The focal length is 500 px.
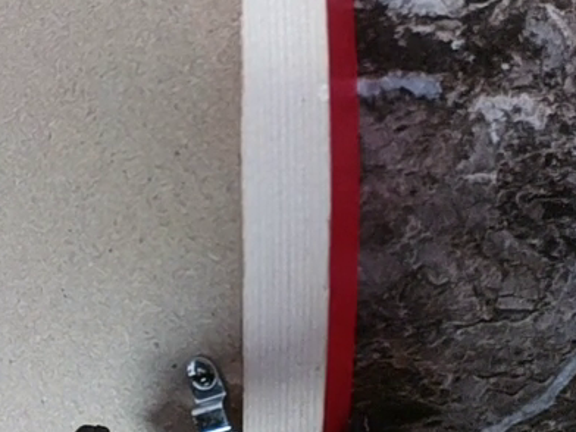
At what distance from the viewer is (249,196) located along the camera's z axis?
9.7 centimetres

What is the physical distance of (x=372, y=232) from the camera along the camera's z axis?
0.320 feet

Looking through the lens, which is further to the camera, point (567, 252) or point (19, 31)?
point (19, 31)

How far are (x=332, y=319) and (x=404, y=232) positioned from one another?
0.070 ft

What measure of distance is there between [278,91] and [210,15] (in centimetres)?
2.4

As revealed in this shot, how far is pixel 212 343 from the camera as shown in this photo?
0.350 ft

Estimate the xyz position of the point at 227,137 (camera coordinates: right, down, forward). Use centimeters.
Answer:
(-1.2, -1.6, 10.0)

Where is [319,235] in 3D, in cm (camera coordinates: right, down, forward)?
(0.6, 0.4, 9.2)

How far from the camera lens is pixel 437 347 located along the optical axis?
95mm

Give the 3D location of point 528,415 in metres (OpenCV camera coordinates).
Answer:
(0.049, 0.040, 0.089)

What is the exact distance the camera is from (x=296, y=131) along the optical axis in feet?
0.301

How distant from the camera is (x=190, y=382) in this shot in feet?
0.359

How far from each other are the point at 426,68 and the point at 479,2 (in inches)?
0.67

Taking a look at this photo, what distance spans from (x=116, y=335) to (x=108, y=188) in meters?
0.036

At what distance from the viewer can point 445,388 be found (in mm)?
95

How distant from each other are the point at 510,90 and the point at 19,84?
11.8 cm

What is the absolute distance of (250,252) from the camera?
9.7cm

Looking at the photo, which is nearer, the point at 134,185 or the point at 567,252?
the point at 567,252

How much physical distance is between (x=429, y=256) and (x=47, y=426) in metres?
0.117

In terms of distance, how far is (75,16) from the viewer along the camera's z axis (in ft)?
0.359
